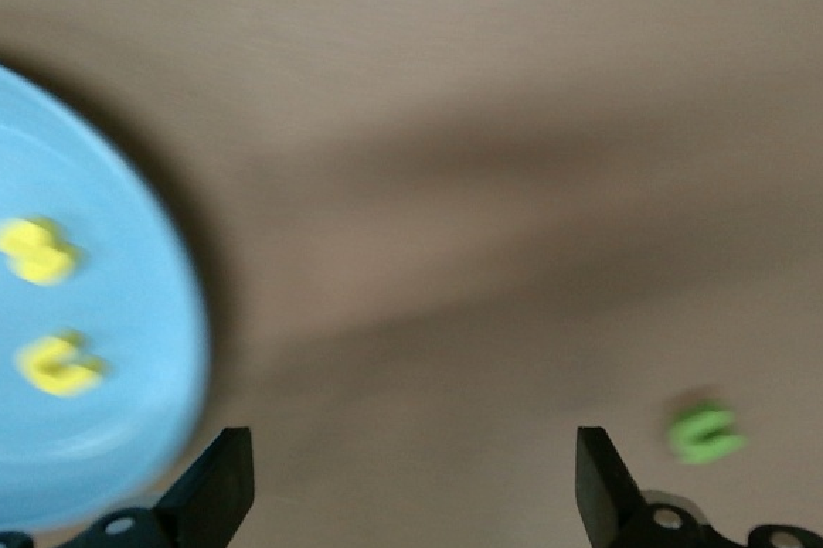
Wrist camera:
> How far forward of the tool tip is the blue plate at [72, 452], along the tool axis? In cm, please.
About 6.1 centimeters, forward only.
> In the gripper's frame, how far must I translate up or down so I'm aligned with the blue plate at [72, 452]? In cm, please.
The gripper should go 3.6 centimeters down.
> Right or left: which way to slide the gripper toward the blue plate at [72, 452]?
Left, no doubt.
